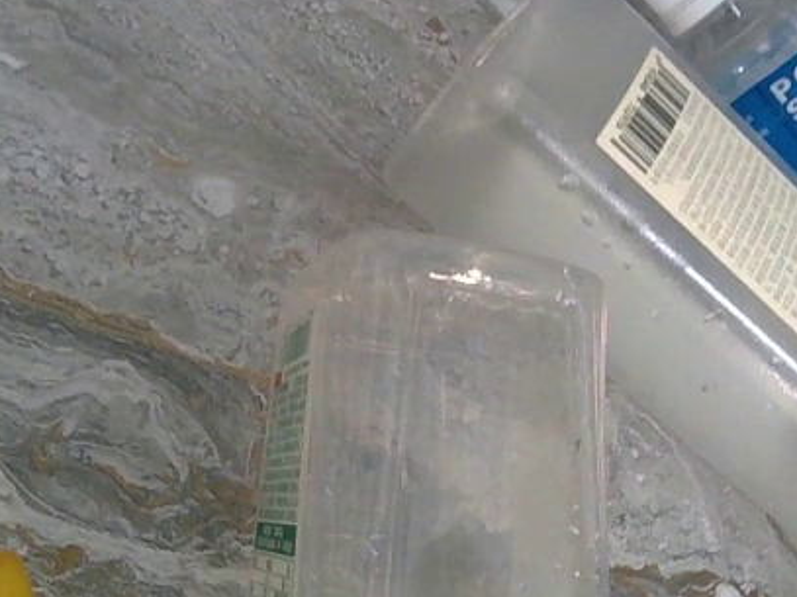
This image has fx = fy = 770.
- which way would the white printed label located at (766, 243) have to go, left or right, to be in the middle of the frame horizontally?
- Left
- As seen in this image, should the gripper go down or up to line up with the white printed label located at (766, 243)?
- Up
